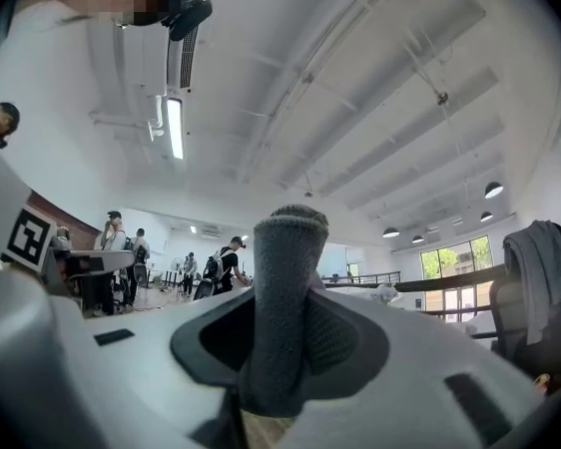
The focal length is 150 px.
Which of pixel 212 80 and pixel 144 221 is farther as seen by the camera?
pixel 144 221

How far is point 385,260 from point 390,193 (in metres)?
3.64

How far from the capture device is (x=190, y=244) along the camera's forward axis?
6608mm

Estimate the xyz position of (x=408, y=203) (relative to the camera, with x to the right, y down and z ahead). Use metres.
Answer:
(4.668, -0.708, 4.462)

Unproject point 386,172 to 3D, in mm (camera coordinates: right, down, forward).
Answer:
(2951, -1406, 3501)

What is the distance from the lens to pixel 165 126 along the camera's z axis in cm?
188.4

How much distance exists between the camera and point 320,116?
219.4cm

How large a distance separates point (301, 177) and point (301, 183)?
287 millimetres

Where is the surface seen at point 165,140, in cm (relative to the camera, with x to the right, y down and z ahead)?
(-223.8, -160.4, 219.6)

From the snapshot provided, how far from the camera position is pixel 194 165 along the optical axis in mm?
3109

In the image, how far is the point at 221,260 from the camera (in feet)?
7.21

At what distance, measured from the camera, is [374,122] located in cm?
221.7

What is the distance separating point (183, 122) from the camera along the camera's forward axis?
6.650 feet

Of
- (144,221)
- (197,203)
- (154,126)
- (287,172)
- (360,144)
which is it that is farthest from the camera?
(144,221)

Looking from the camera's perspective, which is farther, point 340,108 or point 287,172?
point 287,172

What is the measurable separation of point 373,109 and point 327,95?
787mm

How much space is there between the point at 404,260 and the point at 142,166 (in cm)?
1056.9

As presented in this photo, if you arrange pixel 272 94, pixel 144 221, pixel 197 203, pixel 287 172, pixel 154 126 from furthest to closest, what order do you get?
pixel 144 221, pixel 287 172, pixel 197 203, pixel 272 94, pixel 154 126

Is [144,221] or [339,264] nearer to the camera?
[144,221]

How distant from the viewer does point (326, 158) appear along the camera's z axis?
3.29m

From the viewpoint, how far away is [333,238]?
4.95 meters

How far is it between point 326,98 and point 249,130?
1441mm

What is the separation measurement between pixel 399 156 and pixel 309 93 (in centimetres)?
273.4
